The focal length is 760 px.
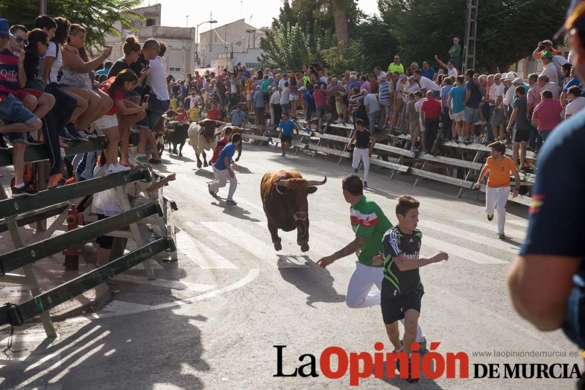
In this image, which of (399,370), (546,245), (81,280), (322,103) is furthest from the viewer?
(322,103)

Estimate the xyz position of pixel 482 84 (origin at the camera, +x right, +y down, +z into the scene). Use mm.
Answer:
(5176, -3015, 20672)

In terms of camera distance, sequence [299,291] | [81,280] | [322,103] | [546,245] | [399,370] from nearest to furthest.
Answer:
[546,245] < [399,370] < [81,280] < [299,291] < [322,103]

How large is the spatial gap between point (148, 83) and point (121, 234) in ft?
8.20

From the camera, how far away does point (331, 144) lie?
29375mm

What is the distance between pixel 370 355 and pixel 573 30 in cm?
582

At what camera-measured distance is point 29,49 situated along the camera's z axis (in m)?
8.58

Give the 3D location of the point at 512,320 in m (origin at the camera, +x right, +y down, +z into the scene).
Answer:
(2.59, 1.47, 8.92)

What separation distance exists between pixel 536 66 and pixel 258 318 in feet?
112

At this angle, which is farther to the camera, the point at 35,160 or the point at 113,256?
the point at 113,256

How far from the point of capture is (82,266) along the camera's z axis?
1143 centimetres

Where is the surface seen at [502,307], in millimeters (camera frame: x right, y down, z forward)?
(2638, 1409, 9508)

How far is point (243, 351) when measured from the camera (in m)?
7.77

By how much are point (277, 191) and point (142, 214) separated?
2.81 m

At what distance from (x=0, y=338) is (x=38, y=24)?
3.65 m

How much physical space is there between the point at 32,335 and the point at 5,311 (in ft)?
4.40

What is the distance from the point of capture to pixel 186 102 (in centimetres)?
4122

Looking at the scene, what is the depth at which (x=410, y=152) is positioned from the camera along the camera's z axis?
2298 cm

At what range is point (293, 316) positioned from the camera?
29.9 feet

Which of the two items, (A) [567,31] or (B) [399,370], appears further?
(B) [399,370]

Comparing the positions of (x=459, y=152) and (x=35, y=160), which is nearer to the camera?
(x=35, y=160)

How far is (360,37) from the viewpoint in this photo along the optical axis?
39719 mm

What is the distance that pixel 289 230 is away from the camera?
12.7 metres
